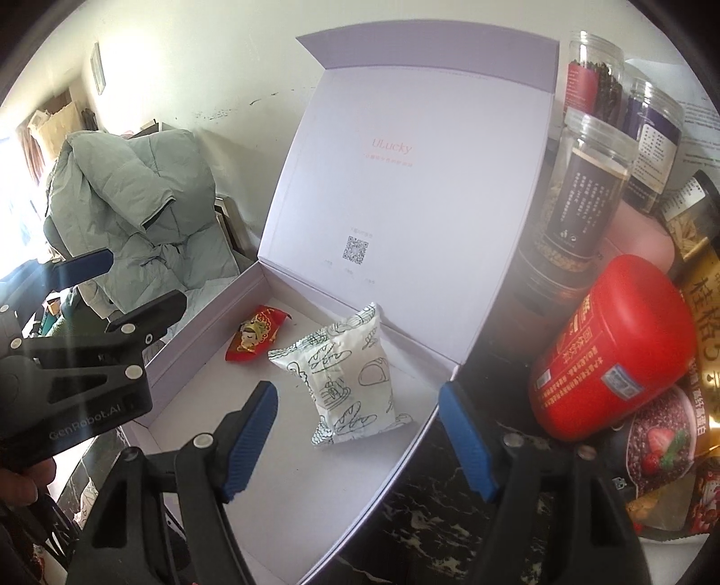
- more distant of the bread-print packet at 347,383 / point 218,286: point 218,286
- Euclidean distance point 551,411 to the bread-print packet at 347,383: 17.4 centimetres
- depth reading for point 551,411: 18.0 centimetres
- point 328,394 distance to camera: 18.2 centimetres
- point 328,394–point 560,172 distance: 22.7 centimetres
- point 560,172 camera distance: 13.6 centimetres
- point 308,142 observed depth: 22.6 centimetres
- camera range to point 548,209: 15.8 centimetres
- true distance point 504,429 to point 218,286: 66.6 centimetres
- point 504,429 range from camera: 20.7 centimetres
